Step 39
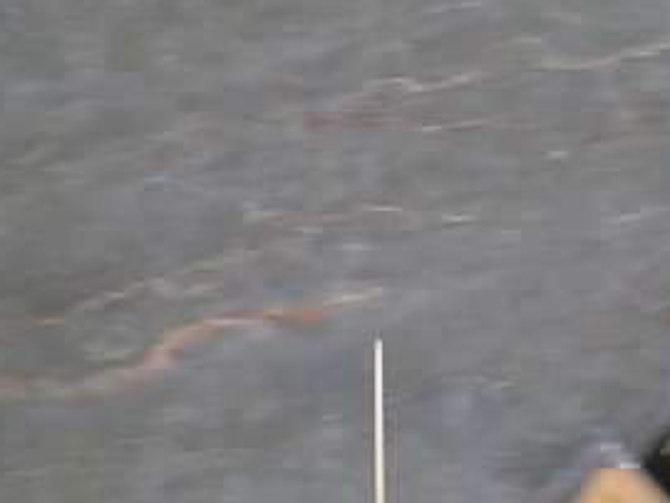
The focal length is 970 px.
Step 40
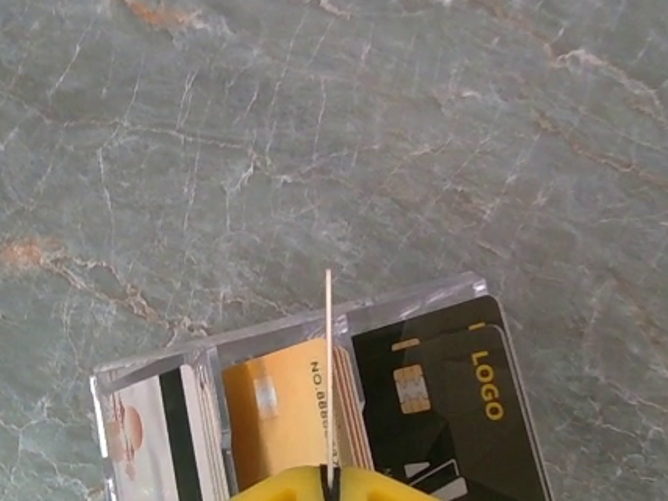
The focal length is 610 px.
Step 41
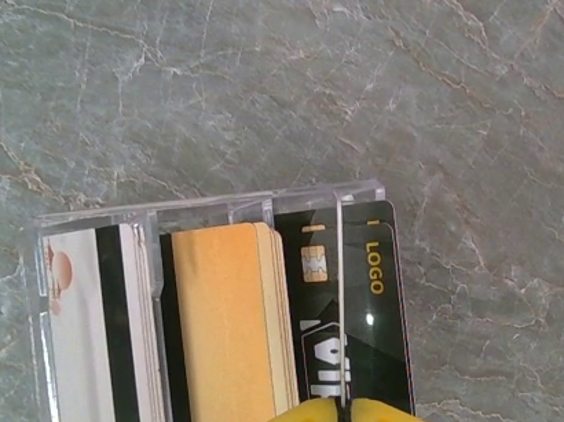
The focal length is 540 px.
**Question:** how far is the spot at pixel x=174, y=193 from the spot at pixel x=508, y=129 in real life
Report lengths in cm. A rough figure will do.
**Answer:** I'd say 15 cm.

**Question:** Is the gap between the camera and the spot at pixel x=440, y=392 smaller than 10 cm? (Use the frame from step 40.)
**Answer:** No

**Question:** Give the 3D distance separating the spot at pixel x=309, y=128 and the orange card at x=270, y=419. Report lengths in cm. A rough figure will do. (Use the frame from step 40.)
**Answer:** Around 11 cm, point to point.

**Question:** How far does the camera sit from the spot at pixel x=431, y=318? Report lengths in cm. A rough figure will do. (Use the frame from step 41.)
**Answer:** 22 cm.

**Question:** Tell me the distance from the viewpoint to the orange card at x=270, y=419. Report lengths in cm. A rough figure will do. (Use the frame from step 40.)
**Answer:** Roughly 15 cm from the viewpoint.

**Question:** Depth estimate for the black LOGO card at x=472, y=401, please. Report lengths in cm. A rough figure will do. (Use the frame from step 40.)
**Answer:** The camera is 13 cm from the black LOGO card at x=472, y=401.

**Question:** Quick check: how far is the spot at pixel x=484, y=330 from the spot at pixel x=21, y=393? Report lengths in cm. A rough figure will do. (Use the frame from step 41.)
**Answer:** roughly 18 cm

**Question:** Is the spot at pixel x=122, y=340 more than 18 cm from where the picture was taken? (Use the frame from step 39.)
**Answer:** Yes

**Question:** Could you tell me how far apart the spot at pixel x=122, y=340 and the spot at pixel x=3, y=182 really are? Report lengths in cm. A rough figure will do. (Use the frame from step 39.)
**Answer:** Somewhere around 12 cm.

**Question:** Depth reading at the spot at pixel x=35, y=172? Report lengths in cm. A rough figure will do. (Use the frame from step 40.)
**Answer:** That's 22 cm.

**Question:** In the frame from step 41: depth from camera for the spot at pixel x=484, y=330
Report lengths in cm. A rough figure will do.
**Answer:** The spot at pixel x=484, y=330 sits about 22 cm away.

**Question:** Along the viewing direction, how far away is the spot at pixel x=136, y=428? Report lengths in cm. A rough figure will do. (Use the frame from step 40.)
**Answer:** Roughly 17 cm from the viewpoint.

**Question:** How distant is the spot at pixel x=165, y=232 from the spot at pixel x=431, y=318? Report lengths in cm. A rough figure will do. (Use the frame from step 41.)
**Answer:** Around 12 cm.

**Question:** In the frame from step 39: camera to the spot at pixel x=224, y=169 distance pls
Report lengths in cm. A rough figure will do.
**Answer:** I'd estimate 41 cm.

